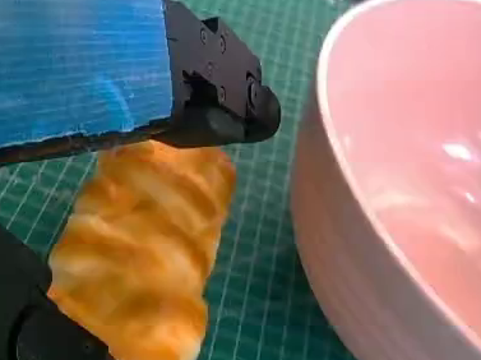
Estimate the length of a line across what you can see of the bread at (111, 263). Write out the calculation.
Actual size ≈ 5.5 cm
Edge pixels: (51, 251), (206, 282)
Size in the image = √((206 - 51)² + (282 - 251)²) = 158 px
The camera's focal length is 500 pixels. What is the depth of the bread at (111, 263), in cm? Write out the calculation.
Depth = focal length · actual size / size in the image = 500 · 5.5 / 158 = 17.4 cm
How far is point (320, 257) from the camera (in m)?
0.165
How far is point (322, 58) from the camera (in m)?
0.170
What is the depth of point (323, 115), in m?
0.154
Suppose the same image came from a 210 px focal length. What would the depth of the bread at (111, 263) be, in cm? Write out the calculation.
Depth = focal length · actual size / size in the image = 210 · 5.5 / 158 = 7.3 cm
